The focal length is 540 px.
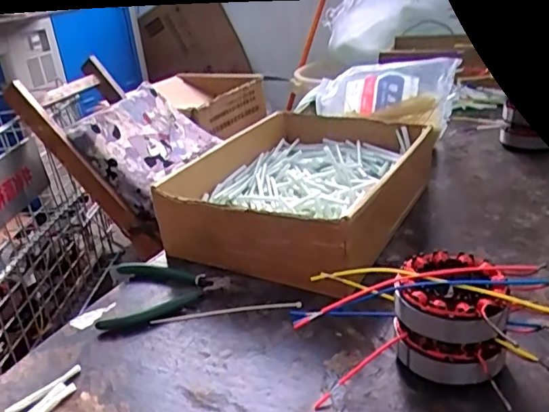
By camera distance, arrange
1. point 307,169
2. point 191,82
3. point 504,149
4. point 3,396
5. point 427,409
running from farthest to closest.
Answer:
point 191,82 → point 504,149 → point 307,169 → point 3,396 → point 427,409

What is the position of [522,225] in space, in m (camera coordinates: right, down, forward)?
(0.299, 0.024, 0.646)

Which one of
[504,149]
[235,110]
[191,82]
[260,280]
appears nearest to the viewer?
[260,280]

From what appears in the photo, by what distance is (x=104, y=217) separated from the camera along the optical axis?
4.748ft

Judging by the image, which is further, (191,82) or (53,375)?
(191,82)

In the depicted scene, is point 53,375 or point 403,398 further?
point 53,375

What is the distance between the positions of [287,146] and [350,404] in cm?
45.9

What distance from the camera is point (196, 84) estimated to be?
6.402 ft

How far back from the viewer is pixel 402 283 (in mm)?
422

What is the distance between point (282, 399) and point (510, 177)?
1.675 ft

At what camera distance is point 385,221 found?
1.975 feet

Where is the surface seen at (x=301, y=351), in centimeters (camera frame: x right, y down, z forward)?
(2.4, 12.8, 47.3)

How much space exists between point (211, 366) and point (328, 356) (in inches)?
3.98

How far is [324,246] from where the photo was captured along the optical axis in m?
0.504

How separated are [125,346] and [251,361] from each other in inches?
4.76

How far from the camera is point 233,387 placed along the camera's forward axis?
441 mm

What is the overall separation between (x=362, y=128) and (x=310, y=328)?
39.8cm

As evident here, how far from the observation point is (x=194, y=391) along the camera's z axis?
44.0cm

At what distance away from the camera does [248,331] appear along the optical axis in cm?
50.2

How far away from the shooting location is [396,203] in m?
0.623

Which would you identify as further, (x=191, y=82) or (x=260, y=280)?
(x=191, y=82)

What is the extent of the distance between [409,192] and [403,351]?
0.269m

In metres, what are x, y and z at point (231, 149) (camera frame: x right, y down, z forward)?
(-0.058, -0.077, 0.730)
